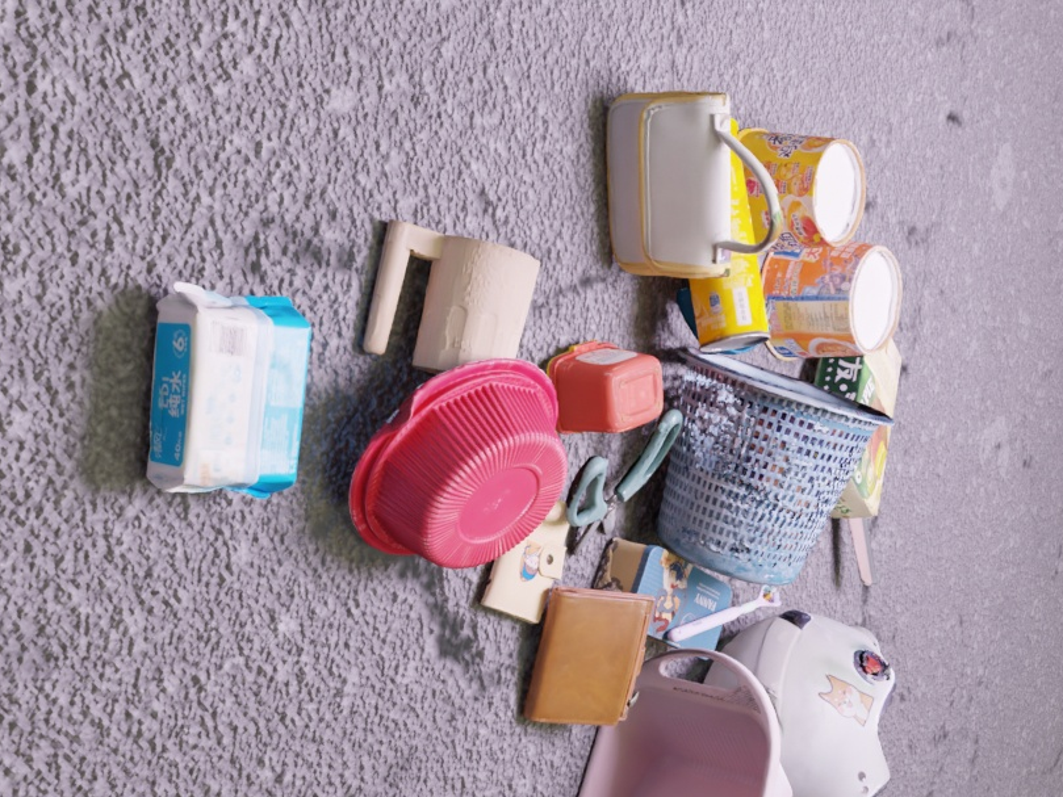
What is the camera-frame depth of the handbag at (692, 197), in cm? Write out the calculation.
Edge pixels: (694, 92), (694, 279)
True size across the view ≈ 16.6 cm
Apparent size = 279 - 92 = 187 px
Focal length ≈ 1210 px
Distance from the camera = focal length · true size / apparent size = 1210 · 16.6 / 187 = 107.4 cm
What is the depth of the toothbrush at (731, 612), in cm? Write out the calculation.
Edge pixels: (665, 636), (778, 592)
True size across the view ≈ 12.7 cm
Apparent size = √((778 - 665)² + (636 - 592)²) = 121 px
Distance from the camera = focal length · true size / apparent size = 1210 · 12.7 / 121 = 127.0 cm
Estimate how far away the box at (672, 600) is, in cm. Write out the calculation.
Edge pixels: (599, 566), (721, 630)
True size across the view ≈ 14.1 cm
Apparent size = √((721 - 599)² + (630 - 566)²) = 138 px
Distance from the camera = focal length · true size / apparent size = 1210 · 14.1 / 138 = 123.6 cm
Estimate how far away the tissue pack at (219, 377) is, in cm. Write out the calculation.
Edge pixels: (196, 284), (196, 493)
True size across the view ≈ 13.8 cm
Apparent size = 493 - 284 = 209 px
Distance from the camera = focal length · true size / apparent size = 1210 · 13.8 / 209 = 79.9 cm
